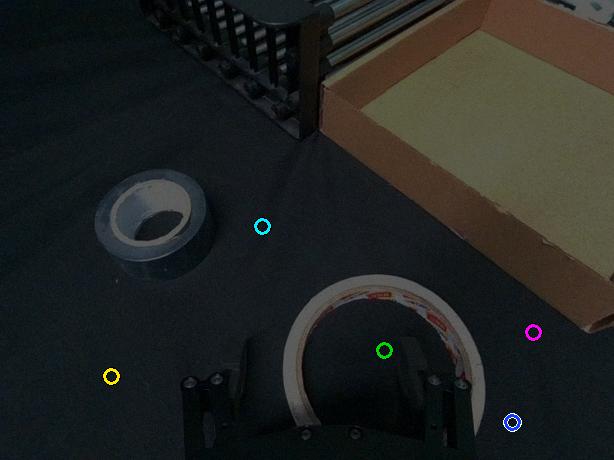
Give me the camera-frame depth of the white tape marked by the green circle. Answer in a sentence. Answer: The white tape marked by the green circle appears at a camera distance of 185 mm.
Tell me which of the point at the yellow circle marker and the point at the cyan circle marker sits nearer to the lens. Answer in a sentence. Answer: Looking at the point at the yellow circle marker and the point at the cyan circle marker, the camera sits closer to the point at the yellow circle marker.
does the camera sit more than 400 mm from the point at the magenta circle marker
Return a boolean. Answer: false
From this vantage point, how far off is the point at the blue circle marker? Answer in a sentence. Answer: The point at the blue circle marker lies at roughly 167 mm from the camera.
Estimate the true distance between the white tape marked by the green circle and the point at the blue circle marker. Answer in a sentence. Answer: The vector from the white tape marked by the green circle to the point at the blue circle marker has a length of 63 mm.
